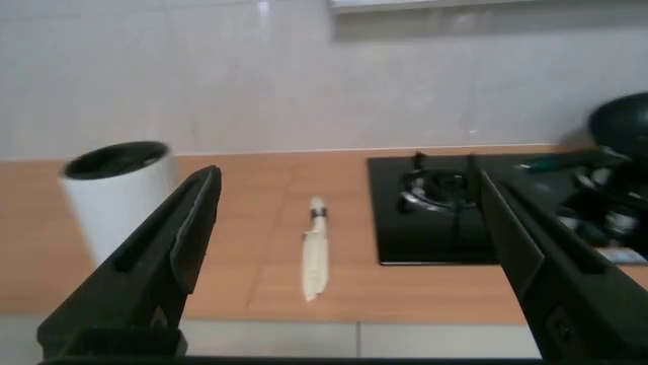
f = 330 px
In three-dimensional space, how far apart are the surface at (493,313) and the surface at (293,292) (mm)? 284 mm
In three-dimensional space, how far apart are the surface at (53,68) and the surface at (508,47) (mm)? 1258 mm
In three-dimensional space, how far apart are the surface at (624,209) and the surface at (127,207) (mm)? 809 mm
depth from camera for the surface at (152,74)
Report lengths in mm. 929 mm
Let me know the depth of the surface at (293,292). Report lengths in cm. 50.0 cm
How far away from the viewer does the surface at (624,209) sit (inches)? 22.6 in
